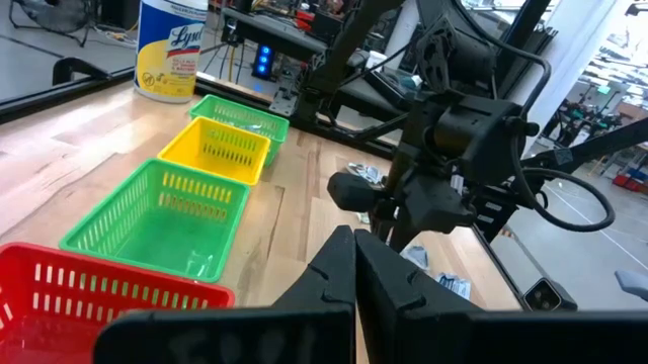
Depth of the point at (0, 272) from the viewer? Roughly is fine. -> 8in
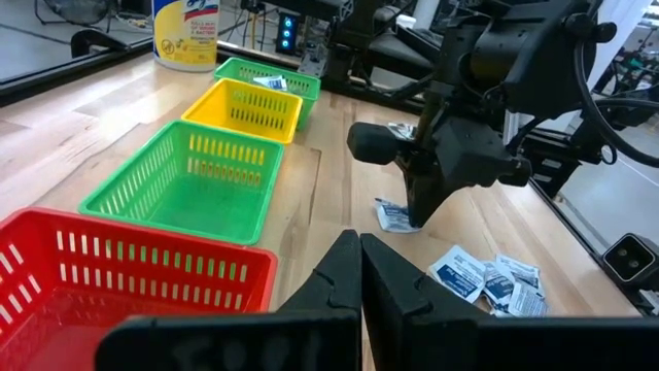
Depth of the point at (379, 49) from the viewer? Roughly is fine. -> 37in
